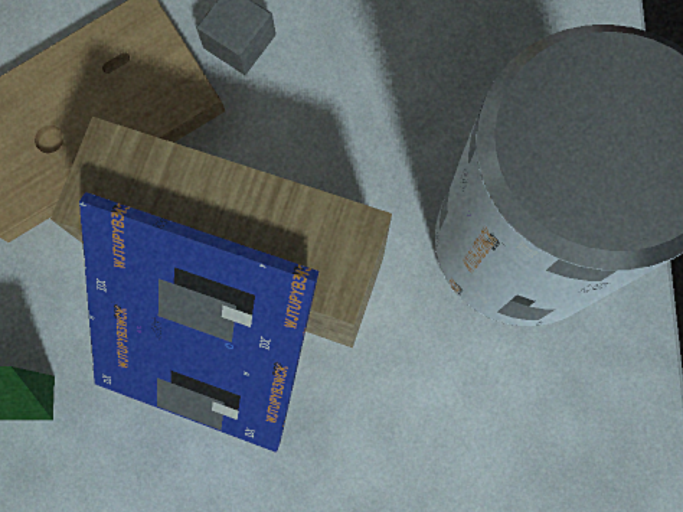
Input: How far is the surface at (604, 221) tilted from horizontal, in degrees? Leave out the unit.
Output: 0
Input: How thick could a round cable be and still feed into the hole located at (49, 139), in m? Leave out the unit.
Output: 0.012
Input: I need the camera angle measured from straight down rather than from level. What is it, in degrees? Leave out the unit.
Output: 11
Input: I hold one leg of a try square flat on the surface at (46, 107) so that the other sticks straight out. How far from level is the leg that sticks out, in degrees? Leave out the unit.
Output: 90
